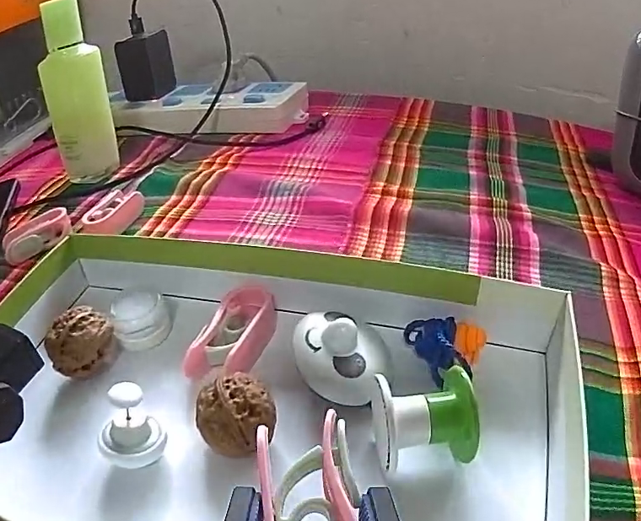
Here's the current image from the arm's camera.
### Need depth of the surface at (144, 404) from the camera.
198 millimeters

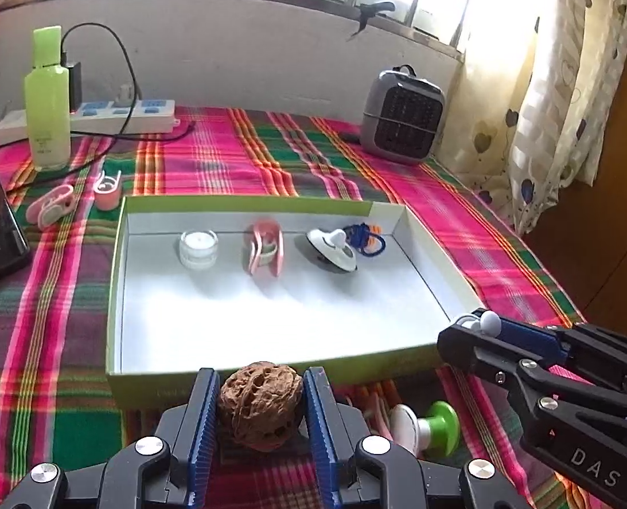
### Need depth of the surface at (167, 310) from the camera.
199 millimeters

